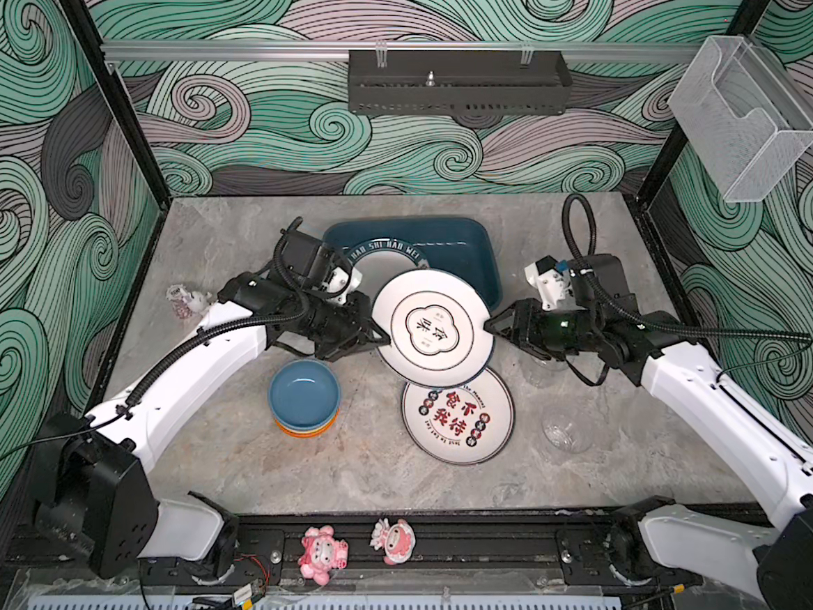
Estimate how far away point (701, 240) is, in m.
1.088
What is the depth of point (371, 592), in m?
0.721
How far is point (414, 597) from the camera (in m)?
0.723
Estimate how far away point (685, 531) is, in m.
0.574
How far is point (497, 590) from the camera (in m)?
0.725
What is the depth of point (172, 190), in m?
1.274
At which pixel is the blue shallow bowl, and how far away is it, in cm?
(304, 396), 83.2 cm
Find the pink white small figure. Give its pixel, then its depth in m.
(397, 541), 0.734 m
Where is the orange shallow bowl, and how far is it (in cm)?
(302, 434), 81.5 cm
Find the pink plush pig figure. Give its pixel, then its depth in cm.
(322, 554), 72.0 cm
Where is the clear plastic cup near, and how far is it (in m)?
(563, 431), 0.873 m
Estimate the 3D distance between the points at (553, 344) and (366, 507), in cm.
39.3
